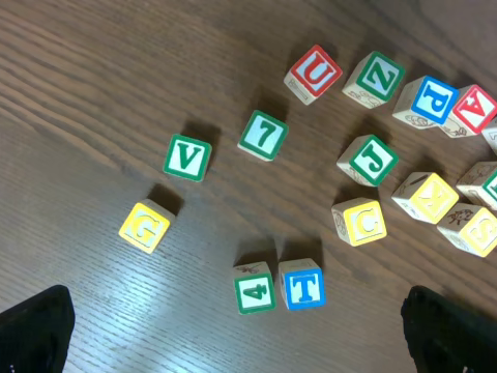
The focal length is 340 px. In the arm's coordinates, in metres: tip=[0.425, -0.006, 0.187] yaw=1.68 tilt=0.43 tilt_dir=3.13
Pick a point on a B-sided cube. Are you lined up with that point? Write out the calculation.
B-sided cube: at (473, 229)
Where the gripper would land: (221, 219)
Offset right in the image ~ 0.201 m
Offset up in the image ~ -0.003 m
Image right, in the arm's axes = (cos(yaw), sin(yaw)) = (cos(1.68), sin(1.68)) = (-0.109, 0.994)
Image up, in the arm's axes = (-sin(yaw), cos(yaw)) = (-0.994, -0.109)
Move = offset right * image right + offset up * image up = 0.201 * (-0.109, 0.994) + (-0.003) * (-0.994, -0.109) = (-0.019, 0.200) m
Goal = tip + move = (0.425, -0.006) + (-0.019, 0.200) = (0.406, 0.194) m
Distance to move = sqrt((-0.019)**2 + 0.200**2) = 0.201 m
Lined up (within 0.02 m)? 0.201 >= 0.02, so no
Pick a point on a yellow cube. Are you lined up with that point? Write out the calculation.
Yellow cube: at (358, 212)
Where the gripper would land: (221, 219)
Offset right in the image ~ 0.107 m
Offset up in the image ~ 0.009 m
Image right, in the arm's axes = (cos(yaw), sin(yaw)) = (cos(1.68), sin(1.68)) = (-0.109, 0.994)
Image up, in the arm's axes = (-sin(yaw), cos(yaw)) = (-0.994, -0.109)
Move = offset right * image right + offset up * image up = 0.107 * (-0.109, 0.994) + 0.009 * (-0.994, -0.109) = (-0.021, 0.105) m
Goal = tip + move = (0.425, -0.006) + (-0.021, 0.105) = (0.404, 0.099) m
Distance to move = sqrt((-0.021)**2 + 0.105**2) = 0.107 m
Lined up (within 0.02 m)? 0.107 >= 0.02, so no
